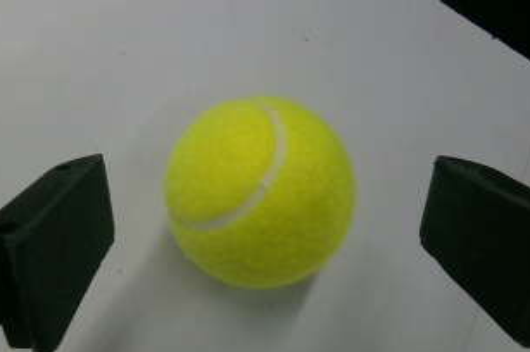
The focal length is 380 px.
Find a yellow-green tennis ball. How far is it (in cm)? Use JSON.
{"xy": [259, 183], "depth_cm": 10.5}
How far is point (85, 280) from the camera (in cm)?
8.6
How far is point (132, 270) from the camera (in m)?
0.146
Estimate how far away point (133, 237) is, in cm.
15.1
